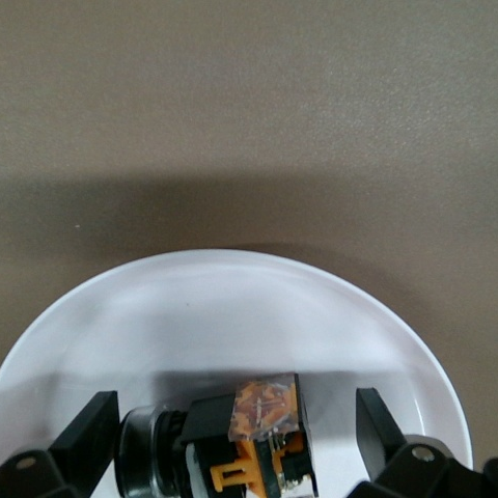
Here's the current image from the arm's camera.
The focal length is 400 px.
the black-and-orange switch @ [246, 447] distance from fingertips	34 millimetres
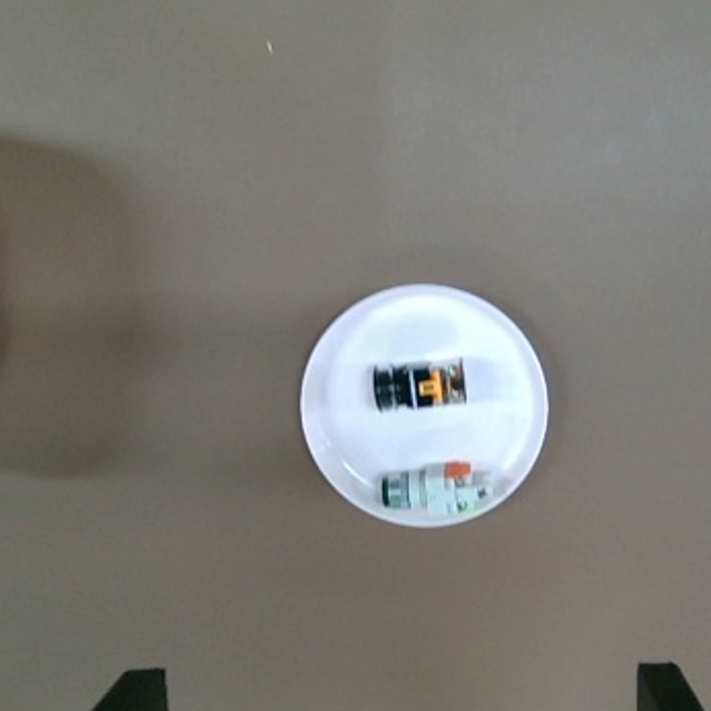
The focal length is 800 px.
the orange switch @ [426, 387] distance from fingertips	413 millimetres
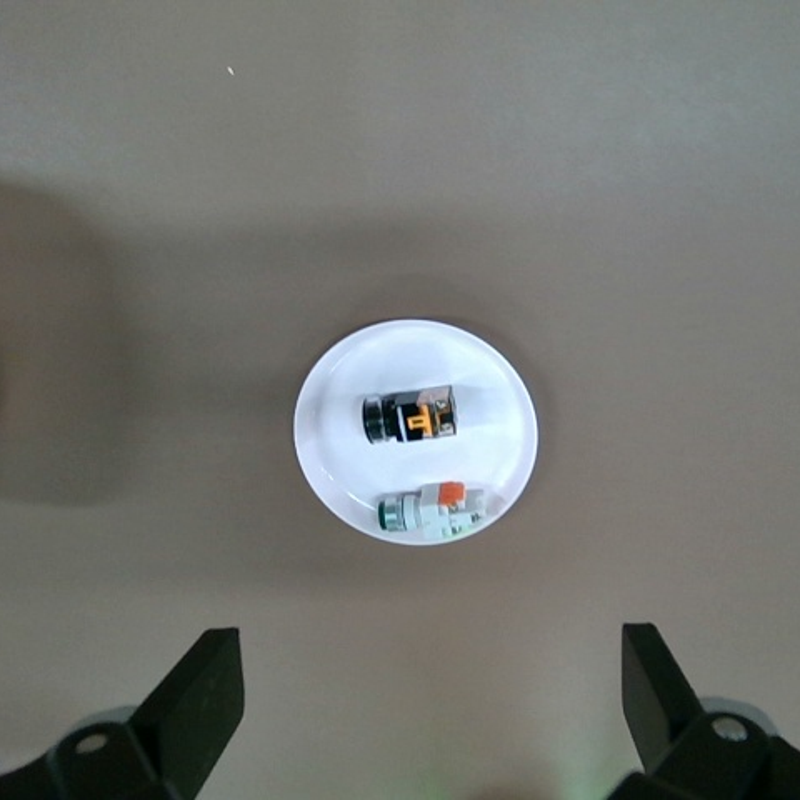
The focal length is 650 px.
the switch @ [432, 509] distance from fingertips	328 millimetres
